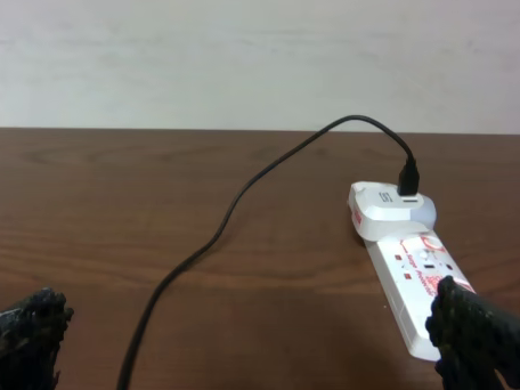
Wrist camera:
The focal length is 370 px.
Query: how much do we shift the wrist sideways to center the fingers on the white adapter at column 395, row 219
Reply in plain English.
Result: It's 138 millimeters right.
Query: How far does the hand have to reach forward to get level with the white adapter? Reply in plain English.
Result: 215 millimeters ahead.
